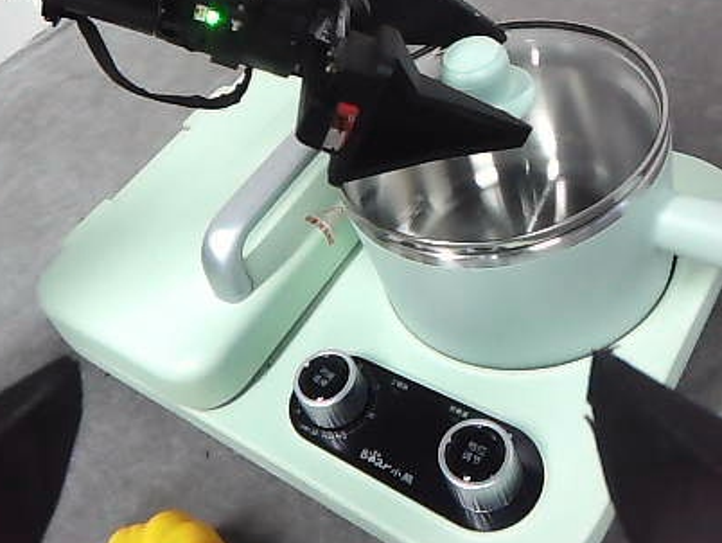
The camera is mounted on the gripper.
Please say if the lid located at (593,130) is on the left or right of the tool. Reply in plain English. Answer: Right, judging by the image.
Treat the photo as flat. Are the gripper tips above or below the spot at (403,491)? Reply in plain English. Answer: In the photo, the gripper tips are above the spot at (403,491).
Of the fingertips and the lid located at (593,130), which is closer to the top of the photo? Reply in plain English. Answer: The lid located at (593,130) is closer to the top edge than the fingertips.
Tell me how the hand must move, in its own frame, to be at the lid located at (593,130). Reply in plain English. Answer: It's 0.128 m to the right, 0.047 m down and 0.279 m forward.
